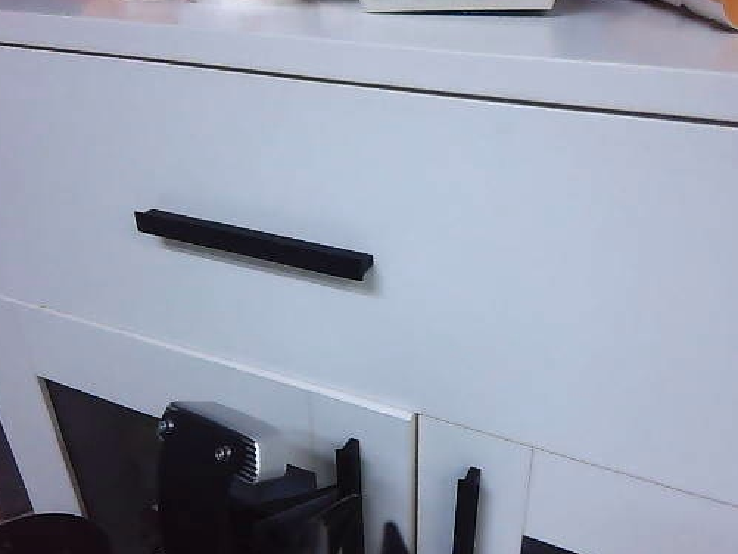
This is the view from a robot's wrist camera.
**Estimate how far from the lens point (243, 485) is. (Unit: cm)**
Roughly 31.8 cm.

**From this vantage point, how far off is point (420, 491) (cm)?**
Roughly 43.7 cm.

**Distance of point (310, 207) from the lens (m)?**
Roughly 0.365 m.

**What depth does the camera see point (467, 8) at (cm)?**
Roughly 36.3 cm.

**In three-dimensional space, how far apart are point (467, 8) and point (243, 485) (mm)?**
Roughly 272 mm.

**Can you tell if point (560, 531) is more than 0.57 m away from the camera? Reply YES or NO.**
NO.

